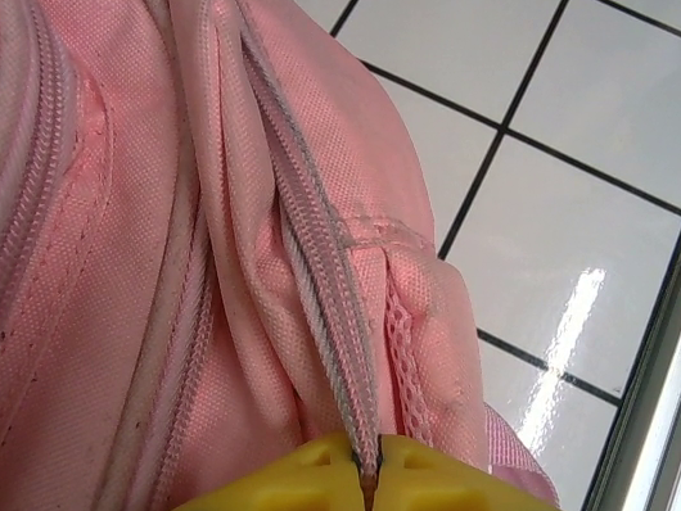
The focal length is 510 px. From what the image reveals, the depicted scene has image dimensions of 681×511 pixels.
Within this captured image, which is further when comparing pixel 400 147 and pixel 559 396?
pixel 559 396

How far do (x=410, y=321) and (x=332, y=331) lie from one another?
0.070ft

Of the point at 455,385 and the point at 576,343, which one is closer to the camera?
the point at 455,385

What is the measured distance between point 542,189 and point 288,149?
0.18m

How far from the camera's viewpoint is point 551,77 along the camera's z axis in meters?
0.26

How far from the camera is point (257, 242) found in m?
0.11

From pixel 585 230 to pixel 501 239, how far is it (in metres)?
0.04

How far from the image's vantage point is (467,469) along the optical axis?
0.07m

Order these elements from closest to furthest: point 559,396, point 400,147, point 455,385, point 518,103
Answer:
point 455,385 < point 400,147 < point 559,396 < point 518,103

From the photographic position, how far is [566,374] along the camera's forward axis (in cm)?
22.0

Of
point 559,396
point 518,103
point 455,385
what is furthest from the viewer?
point 518,103

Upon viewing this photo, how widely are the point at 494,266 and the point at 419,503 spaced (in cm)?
17.8

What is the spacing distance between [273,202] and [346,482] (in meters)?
0.06

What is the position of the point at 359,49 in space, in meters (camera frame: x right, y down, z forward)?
(0.010, -0.106, 0.266)

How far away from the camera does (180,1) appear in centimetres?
11.6

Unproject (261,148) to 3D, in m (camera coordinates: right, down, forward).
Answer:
(-0.016, -0.022, 0.106)

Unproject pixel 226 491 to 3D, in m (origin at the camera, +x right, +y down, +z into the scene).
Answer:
(-0.016, 0.033, 0.069)

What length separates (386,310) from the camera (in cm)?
10.6

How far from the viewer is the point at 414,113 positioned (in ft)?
0.84

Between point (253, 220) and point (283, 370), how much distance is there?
0.108 ft

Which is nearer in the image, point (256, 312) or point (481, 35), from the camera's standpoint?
point (256, 312)

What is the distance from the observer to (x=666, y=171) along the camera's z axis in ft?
0.82

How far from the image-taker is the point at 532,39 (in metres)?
0.27
